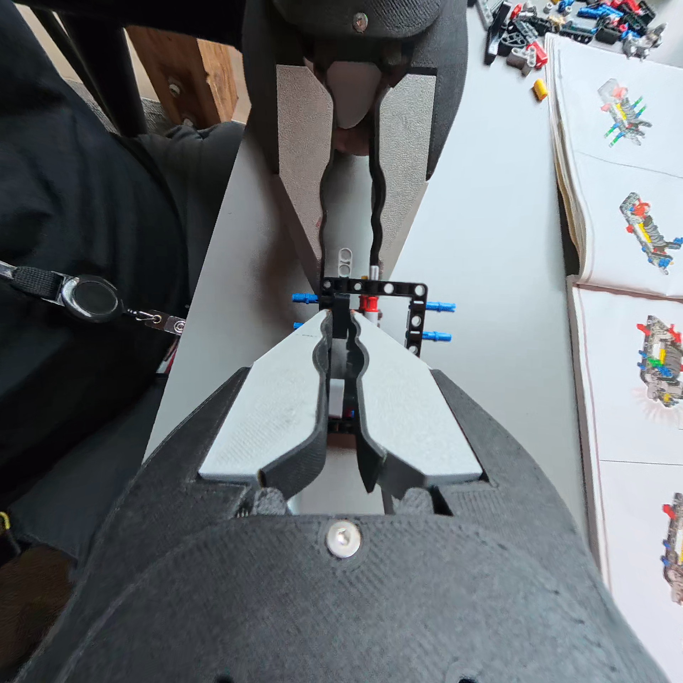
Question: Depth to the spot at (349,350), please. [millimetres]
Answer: 146 mm

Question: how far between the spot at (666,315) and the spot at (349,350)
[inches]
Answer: 10.8 in

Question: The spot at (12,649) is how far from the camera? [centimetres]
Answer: 65.7 cm

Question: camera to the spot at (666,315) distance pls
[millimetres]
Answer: 231 mm

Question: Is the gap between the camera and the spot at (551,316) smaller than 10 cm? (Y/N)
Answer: N

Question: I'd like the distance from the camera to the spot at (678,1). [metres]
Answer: 0.323 m

